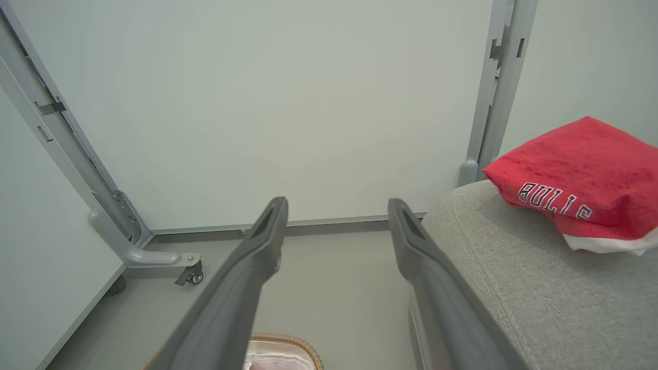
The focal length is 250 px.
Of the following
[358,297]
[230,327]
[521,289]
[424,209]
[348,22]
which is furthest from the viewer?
[424,209]

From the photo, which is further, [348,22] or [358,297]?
[358,297]

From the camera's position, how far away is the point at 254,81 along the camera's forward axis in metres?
0.542

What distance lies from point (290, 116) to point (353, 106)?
0.480ft

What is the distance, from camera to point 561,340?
0.182 meters

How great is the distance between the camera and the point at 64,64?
0.524 meters

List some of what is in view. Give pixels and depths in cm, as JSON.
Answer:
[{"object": "seat", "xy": [519, 278], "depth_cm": 23.2}]

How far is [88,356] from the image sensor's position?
54.8 centimetres

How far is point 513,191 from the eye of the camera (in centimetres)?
25.0

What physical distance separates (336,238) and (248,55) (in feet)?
1.767

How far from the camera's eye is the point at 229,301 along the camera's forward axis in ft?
0.212

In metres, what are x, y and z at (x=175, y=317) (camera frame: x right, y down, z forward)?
(-0.381, 0.332, 0.614)

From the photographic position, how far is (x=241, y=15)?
0.473m

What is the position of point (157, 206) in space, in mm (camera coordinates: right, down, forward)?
(-506, 65, 735)

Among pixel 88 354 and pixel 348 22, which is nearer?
pixel 348 22

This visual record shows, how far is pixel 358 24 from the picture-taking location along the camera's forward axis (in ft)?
1.573

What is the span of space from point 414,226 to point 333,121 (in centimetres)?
51.9

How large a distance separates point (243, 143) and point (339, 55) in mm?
305
